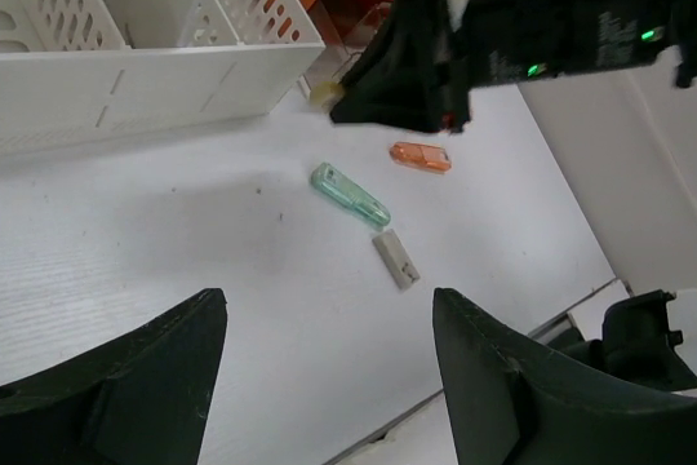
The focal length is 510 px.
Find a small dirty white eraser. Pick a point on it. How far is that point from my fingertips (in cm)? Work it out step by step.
Where the fingertips would meet: at (325, 298), depth ≈ 14.9 cm
Small dirty white eraser: at (395, 256), depth ≈ 46.0 cm
Forward = object depth - fingertip depth = 46.0 - 14.9 = 31.1 cm
Right of the fingertips ≈ 5.1 cm
Down from the fingertips ≈ -0.5 cm
Distance = √(forward² + right² + down²) = √(31.1² + 5.1² + (-0.5)²) = 31.5 cm
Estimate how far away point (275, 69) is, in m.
0.38
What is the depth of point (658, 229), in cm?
72.0
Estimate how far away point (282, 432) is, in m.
0.34
